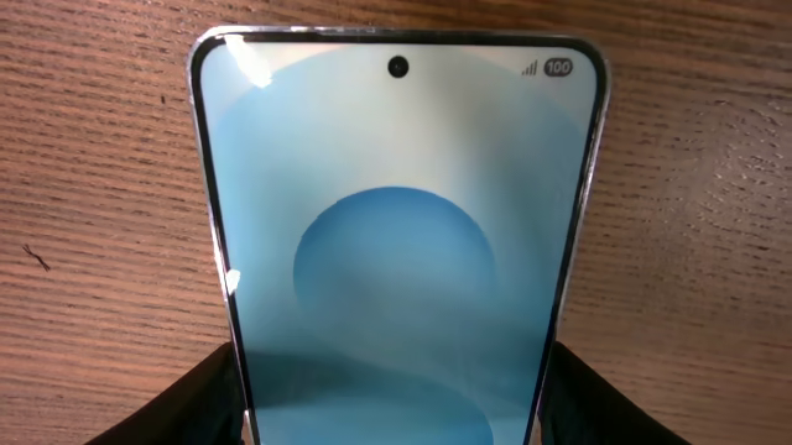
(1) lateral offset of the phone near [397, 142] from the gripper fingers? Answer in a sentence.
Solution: The off-center distance of the phone from the gripper centerline is 0.1 cm to the right.
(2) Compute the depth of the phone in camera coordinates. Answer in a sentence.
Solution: Looking through the camera, the phone is about 6.5 cm away.
